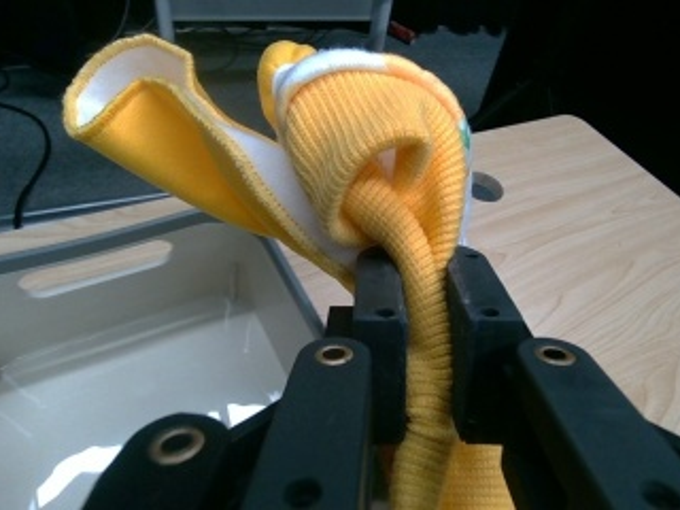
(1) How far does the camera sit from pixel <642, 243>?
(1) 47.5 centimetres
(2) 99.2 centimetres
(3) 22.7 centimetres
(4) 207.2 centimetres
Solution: (1)
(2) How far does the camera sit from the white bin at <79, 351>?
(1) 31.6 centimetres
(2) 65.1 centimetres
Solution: (1)
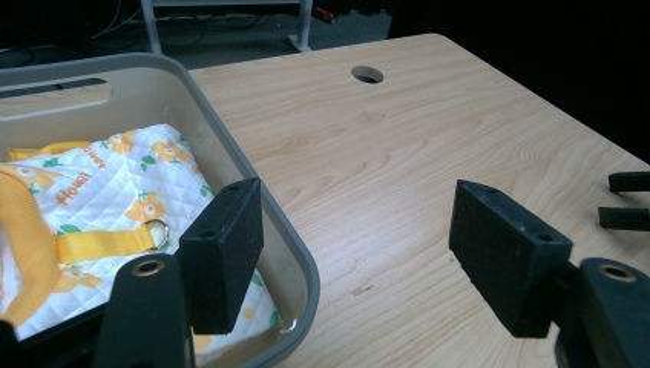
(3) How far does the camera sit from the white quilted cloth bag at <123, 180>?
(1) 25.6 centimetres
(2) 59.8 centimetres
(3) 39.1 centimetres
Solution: (1)
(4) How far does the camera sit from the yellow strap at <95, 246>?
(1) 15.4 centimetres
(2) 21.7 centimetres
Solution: (2)
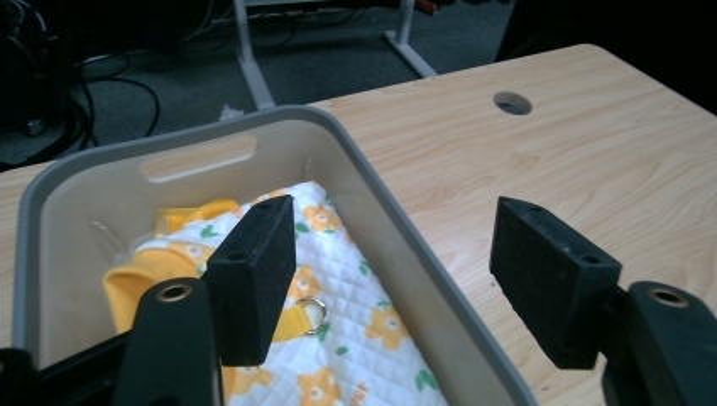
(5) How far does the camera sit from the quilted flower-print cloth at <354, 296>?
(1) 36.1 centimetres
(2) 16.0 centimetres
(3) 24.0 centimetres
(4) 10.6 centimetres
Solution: (3)
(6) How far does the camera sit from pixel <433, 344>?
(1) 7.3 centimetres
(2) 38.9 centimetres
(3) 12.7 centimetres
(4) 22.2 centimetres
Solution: (4)
